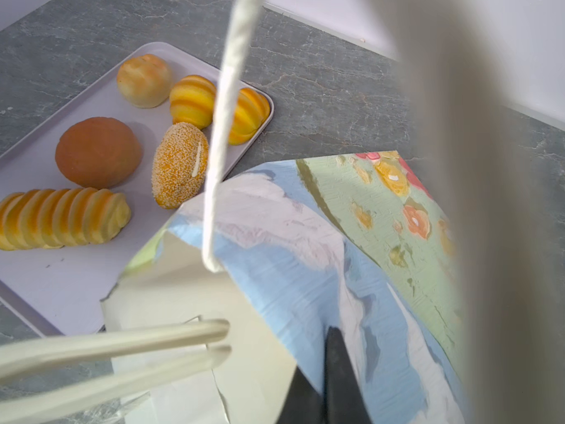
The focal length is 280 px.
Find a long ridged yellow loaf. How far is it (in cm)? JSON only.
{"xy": [39, 218], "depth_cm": 31.1}
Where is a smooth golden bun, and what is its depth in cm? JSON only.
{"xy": [144, 79], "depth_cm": 40.7}
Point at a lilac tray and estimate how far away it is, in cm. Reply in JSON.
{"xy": [50, 285], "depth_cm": 32.0}
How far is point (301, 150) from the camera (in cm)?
42.2
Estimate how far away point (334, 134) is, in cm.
43.8
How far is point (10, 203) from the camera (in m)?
0.317
